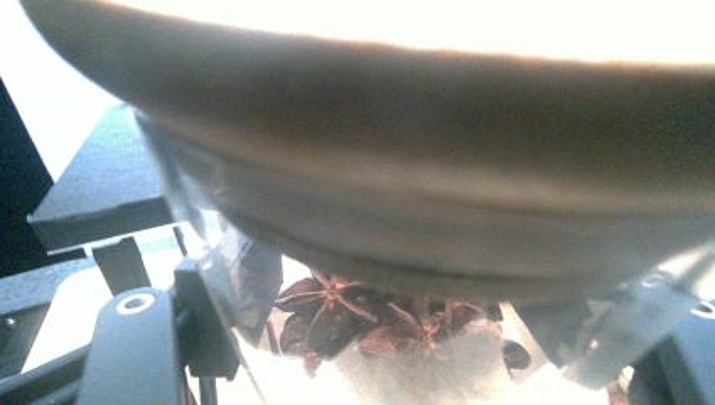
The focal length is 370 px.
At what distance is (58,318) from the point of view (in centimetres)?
35.9

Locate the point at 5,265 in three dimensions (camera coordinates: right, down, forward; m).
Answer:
(-1.105, 0.198, 1.143)

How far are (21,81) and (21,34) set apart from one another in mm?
129

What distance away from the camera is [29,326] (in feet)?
3.604

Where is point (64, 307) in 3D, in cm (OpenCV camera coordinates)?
(-30.0, 10.8, 37.1)

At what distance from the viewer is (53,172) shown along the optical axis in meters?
1.174

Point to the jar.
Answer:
(422, 210)

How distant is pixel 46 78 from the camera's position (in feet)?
3.506

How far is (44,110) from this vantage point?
109.8 cm

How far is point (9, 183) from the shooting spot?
1.092 metres

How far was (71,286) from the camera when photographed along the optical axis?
1.317 feet

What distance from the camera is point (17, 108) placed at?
3.482ft
